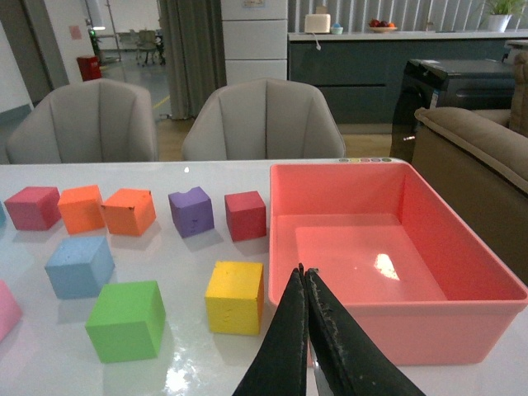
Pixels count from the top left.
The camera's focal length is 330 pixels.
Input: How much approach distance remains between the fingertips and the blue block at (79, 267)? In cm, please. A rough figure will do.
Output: Approximately 25 cm.
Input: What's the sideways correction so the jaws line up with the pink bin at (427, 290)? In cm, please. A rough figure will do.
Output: Estimate: 21 cm right.
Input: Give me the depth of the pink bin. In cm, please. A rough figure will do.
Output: The camera is 45 cm from the pink bin.
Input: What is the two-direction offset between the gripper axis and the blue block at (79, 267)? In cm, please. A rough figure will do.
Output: Move the gripper 25 cm left and 22 cm down.
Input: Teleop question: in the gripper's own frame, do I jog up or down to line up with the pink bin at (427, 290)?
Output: To aim directly at the pink bin at (427, 290), the end effector must shift, in its own frame, down.
